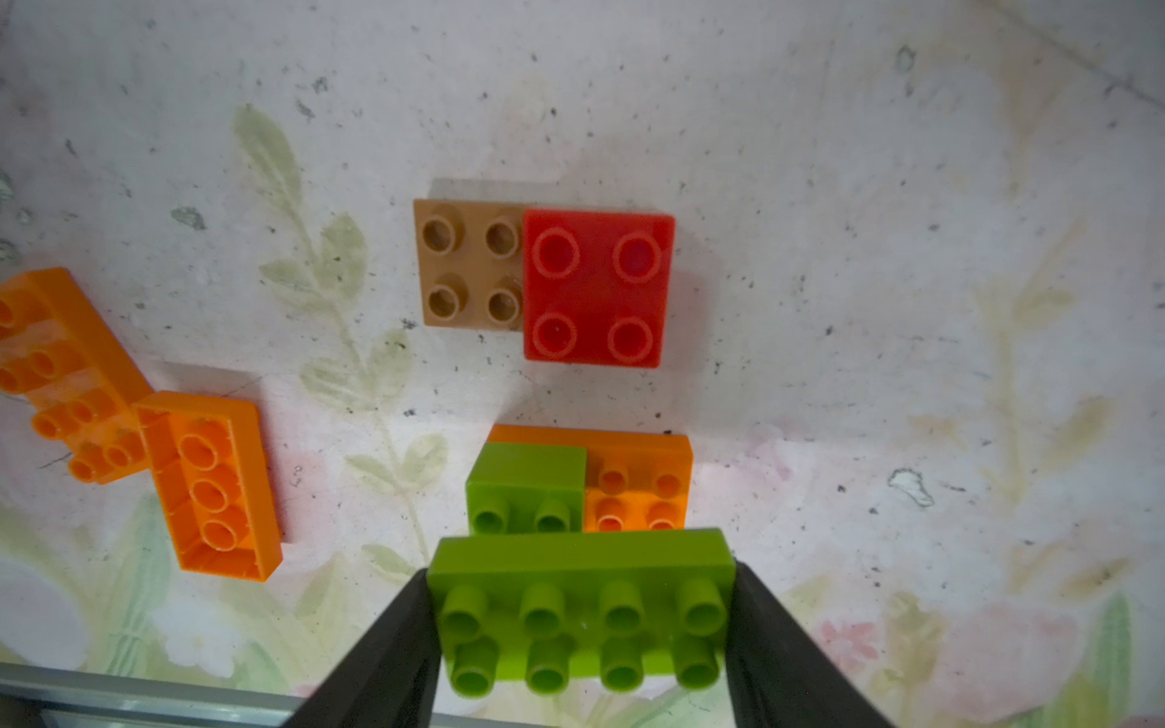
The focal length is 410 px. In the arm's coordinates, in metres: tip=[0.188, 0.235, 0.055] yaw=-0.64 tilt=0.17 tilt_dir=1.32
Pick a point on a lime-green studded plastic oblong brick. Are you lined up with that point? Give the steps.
Lime-green studded plastic oblong brick: pixel (612, 605)
Spot straight below the gripper: (579, 588)
Offset right in the image: about 0.007 m
Offset up in the image: about 0.009 m (as if seen from straight overhead; perspective puts the point's pixel below the landing spot)
Image right, in the arm's axes = (cos(yaw), sin(yaw)) = (cos(-0.64), sin(-0.64)) = (0.802, -0.597)
Image up, in the arm's axes = (-sin(yaw), cos(yaw)) = (0.597, 0.802)
Move = offset right * image right + offset up * image up = 0.007 * (0.802, -0.597) + 0.009 * (0.597, 0.802) = (0.011, 0.003) m
Goal = tip + move = (0.188, 0.235) + (0.011, 0.003) = (0.199, 0.238) m
Distance to move = sqrt(0.011^2 + 0.003^2) = 0.011 m
Lined up (within 0.02 m)? 0.011 < 0.02, so yes
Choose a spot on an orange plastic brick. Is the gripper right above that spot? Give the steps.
Orange plastic brick: pixel (204, 446)
Spot straight below the gripper: (579, 588)
Offset right in the image: about -0.125 m
Offset up in the image: about 0.010 m
Image right, in the arm's axes = (cos(yaw), sin(yaw)) = (cos(-0.64), sin(-0.64)) = (0.802, -0.597)
Image up, in the arm's axes = (-sin(yaw), cos(yaw)) = (0.597, 0.802)
Move = offset right * image right + offset up * image up = -0.125 * (0.802, -0.597) + 0.010 * (0.597, 0.802) = (-0.094, 0.083) m
Goal = tip + move = (0.188, 0.235) + (-0.094, 0.083) = (0.094, 0.318) m
Distance to move = sqrt((-0.094)^2 + 0.083^2) = 0.125 m
Lined up (within 0.02 m)? 0.125 >= 0.02, so no
